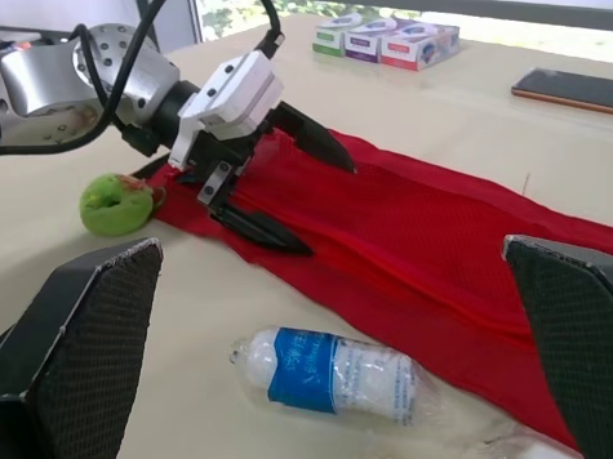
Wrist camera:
Prompt: Depth estimate for the spot at pixel (x=318, y=368), please.
Response: 24.8 cm

Prompt: I need the depth offset of the spot at pixel (x=284, y=191) relative to the spot at pixel (x=536, y=315), please.
Response: 30.3 cm

Prompt: The spot at pixel (x=208, y=377) or the spot at pixel (x=609, y=116), which one's closer?
Response: the spot at pixel (x=208, y=377)

Prompt: Say how far the spot at pixel (x=208, y=377) is from the spot at pixel (x=318, y=368).
Response: 6.7 cm

